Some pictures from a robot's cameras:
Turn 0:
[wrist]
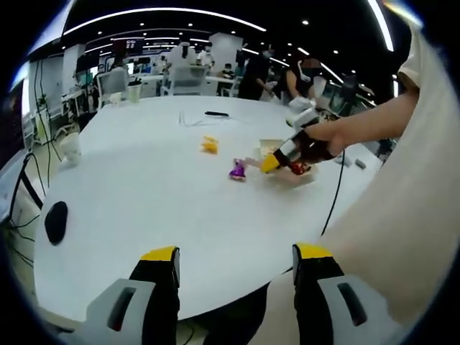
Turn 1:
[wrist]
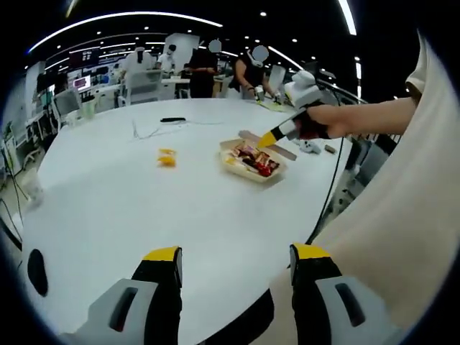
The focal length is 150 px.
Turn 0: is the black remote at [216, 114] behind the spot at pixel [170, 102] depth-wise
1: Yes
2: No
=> 2
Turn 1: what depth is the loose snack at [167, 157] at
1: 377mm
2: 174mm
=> 1
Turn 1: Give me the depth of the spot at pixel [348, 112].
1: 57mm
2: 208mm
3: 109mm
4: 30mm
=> 2
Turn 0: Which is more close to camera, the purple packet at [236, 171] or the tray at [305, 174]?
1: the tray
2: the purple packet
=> 2
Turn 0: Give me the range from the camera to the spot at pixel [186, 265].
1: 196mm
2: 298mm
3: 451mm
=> 1
